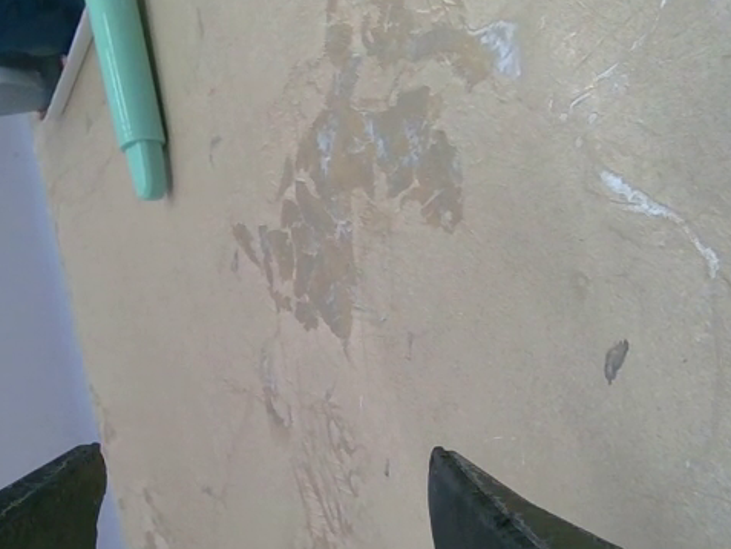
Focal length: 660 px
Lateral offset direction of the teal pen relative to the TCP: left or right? left
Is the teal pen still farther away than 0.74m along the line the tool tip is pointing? no
